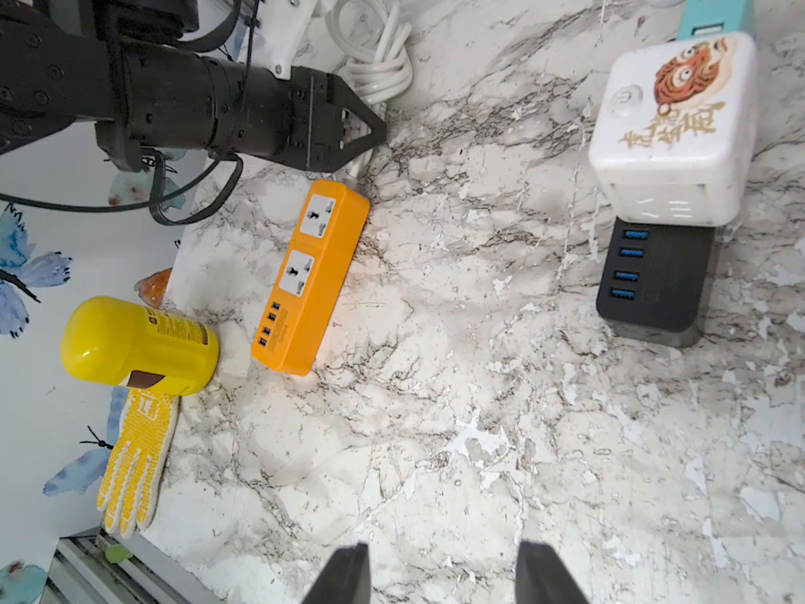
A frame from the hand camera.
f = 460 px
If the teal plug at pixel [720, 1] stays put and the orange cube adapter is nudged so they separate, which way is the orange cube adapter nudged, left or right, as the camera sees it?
Left
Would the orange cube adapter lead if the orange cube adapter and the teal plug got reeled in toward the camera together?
No
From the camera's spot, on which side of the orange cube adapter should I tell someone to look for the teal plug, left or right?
Right
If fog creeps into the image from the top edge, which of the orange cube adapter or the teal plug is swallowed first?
The teal plug
